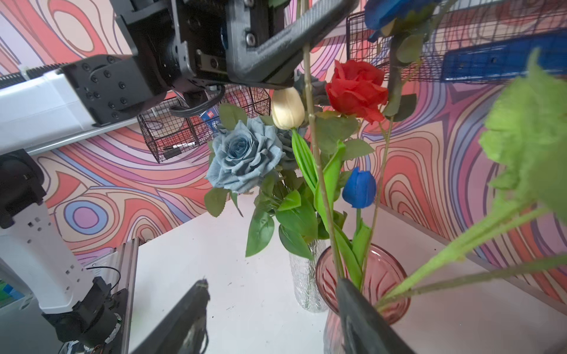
### What's the grasp width for the red rose? Round it. Write numbers in words.
Six centimetres

### what is distance of the red rose to the camera
Round it. Write numbers in words.
Twenty-two centimetres

### Let me know the depth of the white tulip at pixel column 288, row 111. Round it. Write numbers in words.
Nineteen centimetres

